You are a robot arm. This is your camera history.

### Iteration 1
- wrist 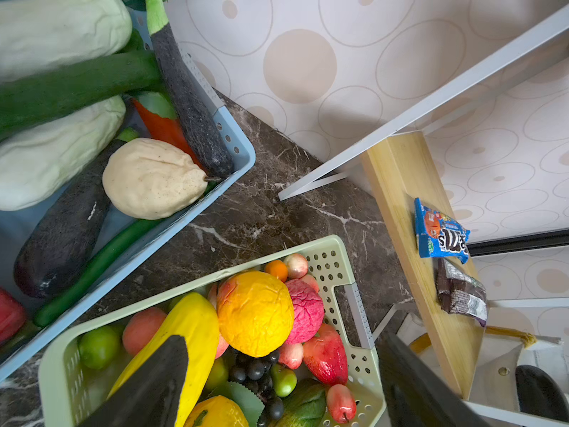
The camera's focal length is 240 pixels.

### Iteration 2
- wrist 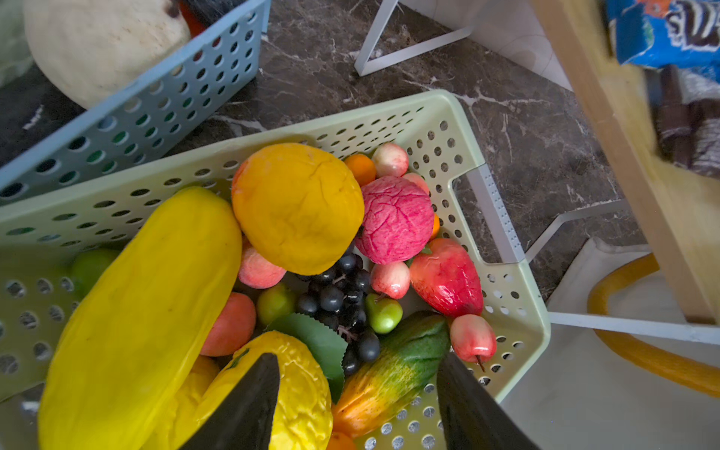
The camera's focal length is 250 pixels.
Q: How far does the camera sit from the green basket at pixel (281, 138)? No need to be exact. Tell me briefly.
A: It's 15 cm away.
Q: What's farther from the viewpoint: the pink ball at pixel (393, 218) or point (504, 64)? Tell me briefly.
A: That's point (504, 64).
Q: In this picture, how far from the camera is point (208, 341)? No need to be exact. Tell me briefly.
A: About 15 cm.
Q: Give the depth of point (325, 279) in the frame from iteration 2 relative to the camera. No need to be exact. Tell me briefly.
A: Around 19 cm.
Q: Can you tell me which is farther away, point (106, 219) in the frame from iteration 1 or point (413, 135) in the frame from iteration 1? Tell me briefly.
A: Point (413, 135) in the frame from iteration 1 is farther.
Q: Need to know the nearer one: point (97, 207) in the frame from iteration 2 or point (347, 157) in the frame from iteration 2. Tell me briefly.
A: The closer one is point (97, 207) in the frame from iteration 2.
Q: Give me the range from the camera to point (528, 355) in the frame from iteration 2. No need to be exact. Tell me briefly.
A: 19 cm or so.
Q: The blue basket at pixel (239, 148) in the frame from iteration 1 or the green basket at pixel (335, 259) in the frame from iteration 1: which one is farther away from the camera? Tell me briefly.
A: My answer is the green basket.
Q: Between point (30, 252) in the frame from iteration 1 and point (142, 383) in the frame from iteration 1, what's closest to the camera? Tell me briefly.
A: Point (142, 383) in the frame from iteration 1 is nearer the lens.
